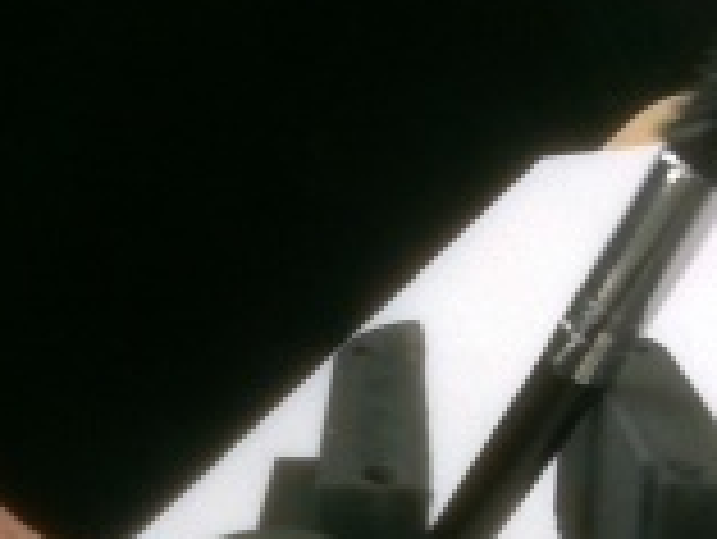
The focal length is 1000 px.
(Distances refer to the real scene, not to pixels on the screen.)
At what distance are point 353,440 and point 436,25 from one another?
1148 mm

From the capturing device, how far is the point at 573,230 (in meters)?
0.51

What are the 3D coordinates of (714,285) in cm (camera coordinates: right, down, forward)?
(14.2, 0.6, 39.0)

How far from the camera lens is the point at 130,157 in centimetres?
97.9

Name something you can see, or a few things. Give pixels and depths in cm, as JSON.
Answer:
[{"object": "handle", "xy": [650, 239], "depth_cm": 8.1}]

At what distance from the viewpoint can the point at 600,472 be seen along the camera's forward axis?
0.08 m

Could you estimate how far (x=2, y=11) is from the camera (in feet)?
3.09

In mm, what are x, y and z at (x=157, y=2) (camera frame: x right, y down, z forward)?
(-197, -263, 1013)

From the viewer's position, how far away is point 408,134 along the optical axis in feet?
3.77

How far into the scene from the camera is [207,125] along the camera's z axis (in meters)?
1.02

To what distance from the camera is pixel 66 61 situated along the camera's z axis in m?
0.96

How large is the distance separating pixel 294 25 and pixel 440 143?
221 mm

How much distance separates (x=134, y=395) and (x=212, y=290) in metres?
0.13

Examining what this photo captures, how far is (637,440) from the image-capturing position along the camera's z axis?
77mm

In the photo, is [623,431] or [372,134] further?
[372,134]

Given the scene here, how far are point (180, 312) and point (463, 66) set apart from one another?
1.523 ft

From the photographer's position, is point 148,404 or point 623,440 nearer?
point 623,440

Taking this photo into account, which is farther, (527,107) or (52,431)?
(527,107)
